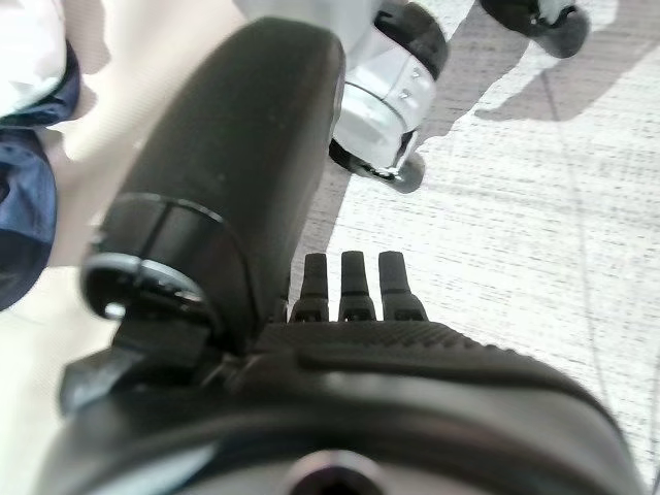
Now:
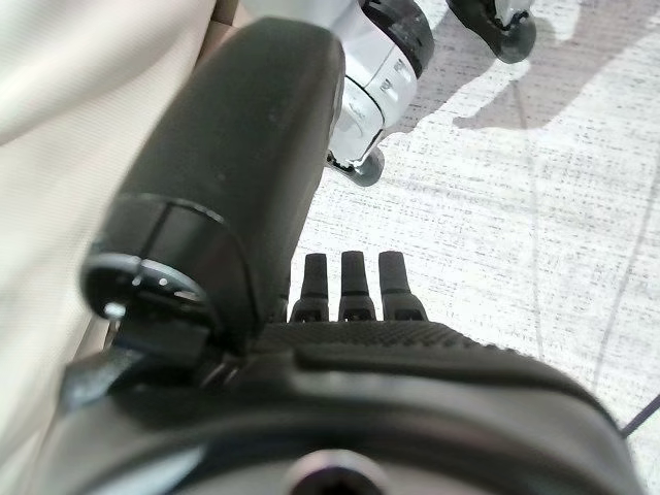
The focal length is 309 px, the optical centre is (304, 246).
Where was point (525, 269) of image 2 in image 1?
[587, 274]
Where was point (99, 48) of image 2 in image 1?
[155, 78]
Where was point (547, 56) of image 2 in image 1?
[595, 49]
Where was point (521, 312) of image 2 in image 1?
[584, 321]
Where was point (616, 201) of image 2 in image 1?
out of view
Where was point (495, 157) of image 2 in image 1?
[546, 156]
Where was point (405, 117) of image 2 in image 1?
[445, 121]
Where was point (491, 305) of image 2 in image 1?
[550, 314]
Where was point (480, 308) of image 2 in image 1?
[537, 317]
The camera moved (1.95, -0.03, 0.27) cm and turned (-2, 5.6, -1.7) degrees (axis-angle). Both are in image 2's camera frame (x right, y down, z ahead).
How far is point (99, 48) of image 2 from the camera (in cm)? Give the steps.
Match in image 1: (155, 78)
Lens distortion: small
With the camera's turn undone = (155, 78) rotated by (2, -5.6, 1.7) degrees = (118, 49)
Disparity in x = 118 - 99 = 19 px
Pixels from centre = 118 - 304 = -186 px
Depth = (focal length * move right - pixels from centre * move ahead) / disparity = (309 * 1.95 - (-186) * 0.27) / 19 = (602.55 - (-50.22)) / 19 = 652.77 / 19 = 34.4 cm
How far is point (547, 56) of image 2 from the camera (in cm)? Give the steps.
Match in image 1: (595, 49)
Lens distortion: small
With the camera's turn undone = (595, 49) rotated by (2, -5.6, 1.7) degrees = (553, 58)
Disparity in x = 553 - 547 = 6 px, too small to triangulate
Depth: about 49.3 cm
